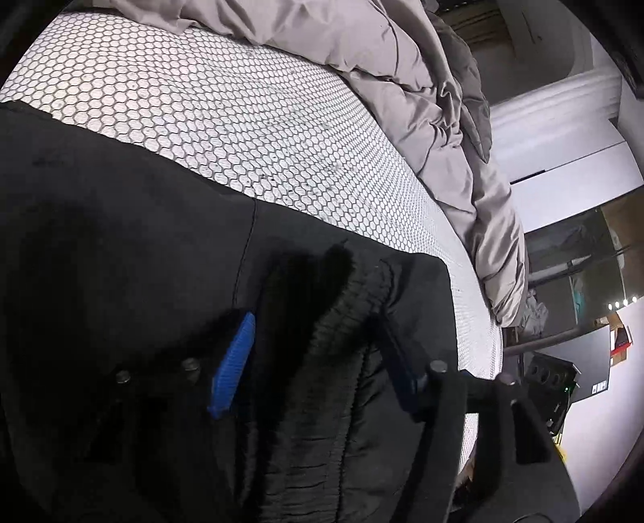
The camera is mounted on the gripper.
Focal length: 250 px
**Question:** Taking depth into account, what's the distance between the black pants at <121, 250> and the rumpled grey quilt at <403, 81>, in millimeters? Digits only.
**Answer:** 468

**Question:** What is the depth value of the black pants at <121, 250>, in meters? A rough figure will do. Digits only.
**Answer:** 0.09

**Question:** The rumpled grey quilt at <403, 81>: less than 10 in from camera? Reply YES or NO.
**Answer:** NO

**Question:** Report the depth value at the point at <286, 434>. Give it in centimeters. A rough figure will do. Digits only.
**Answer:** 10

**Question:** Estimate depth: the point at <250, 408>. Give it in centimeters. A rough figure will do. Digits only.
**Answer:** 11

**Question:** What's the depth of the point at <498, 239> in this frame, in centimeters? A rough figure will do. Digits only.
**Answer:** 54

